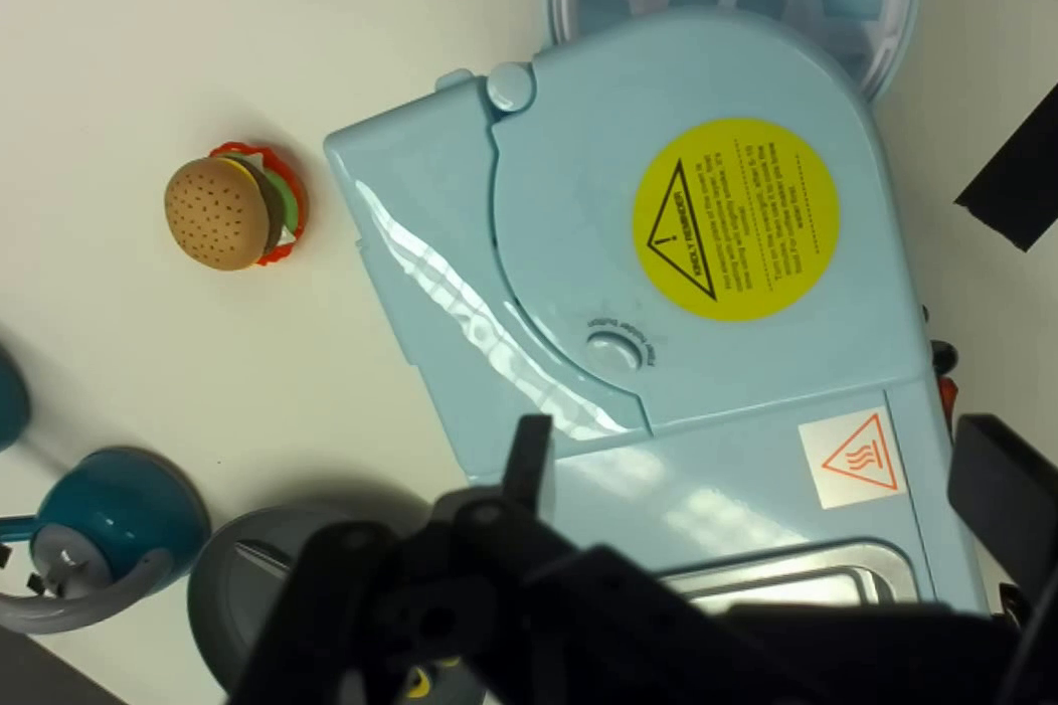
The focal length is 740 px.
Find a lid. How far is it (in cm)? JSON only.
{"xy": [604, 231], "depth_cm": 24.5}
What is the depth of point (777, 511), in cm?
27.7
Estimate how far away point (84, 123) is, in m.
0.504
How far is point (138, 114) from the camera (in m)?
0.493
